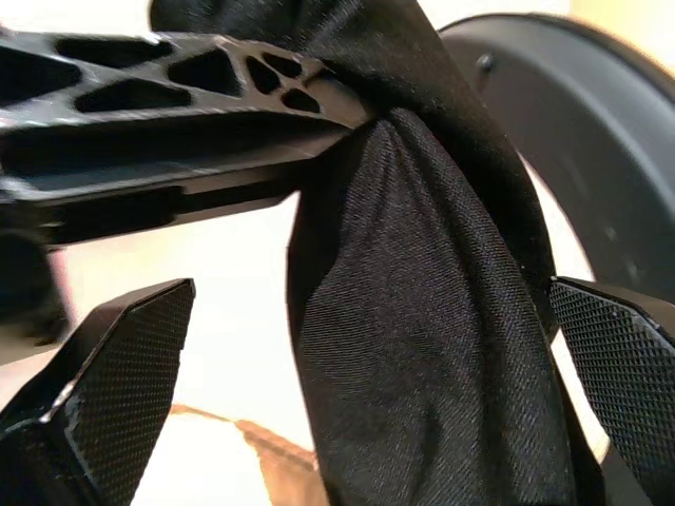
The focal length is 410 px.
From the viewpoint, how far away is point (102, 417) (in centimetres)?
6.8

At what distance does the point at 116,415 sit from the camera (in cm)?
7.2

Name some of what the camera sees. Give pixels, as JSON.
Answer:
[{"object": "hanging black cloth", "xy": [422, 316]}]

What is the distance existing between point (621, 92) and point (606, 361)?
0.137 metres

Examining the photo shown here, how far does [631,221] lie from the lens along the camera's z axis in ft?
0.545

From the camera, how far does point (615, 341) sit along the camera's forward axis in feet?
0.257

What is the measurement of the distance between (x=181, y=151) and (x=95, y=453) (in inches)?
2.10

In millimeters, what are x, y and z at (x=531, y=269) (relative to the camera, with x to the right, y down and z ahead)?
(53, 5, 112)

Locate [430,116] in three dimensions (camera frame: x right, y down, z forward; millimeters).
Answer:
(25, -36, 109)

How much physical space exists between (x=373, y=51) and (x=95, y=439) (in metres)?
0.107

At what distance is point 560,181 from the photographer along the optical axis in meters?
0.193

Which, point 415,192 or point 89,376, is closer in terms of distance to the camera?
point 89,376

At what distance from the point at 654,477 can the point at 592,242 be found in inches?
5.26

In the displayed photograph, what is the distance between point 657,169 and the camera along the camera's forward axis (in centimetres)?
15.5

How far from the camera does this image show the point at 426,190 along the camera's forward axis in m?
0.106

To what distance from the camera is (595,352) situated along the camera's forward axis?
0.084m

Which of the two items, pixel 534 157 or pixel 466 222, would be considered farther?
pixel 534 157
